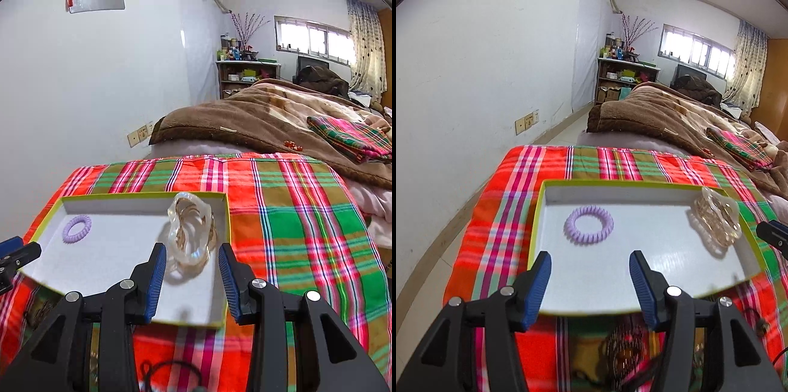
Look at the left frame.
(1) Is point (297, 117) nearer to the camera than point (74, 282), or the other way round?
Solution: point (74, 282)
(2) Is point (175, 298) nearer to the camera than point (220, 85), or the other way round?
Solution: point (175, 298)
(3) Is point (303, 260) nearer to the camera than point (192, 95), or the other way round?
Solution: point (303, 260)
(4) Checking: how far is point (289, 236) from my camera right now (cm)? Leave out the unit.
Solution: 20.0
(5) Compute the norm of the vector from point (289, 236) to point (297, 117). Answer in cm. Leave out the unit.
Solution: 62.5
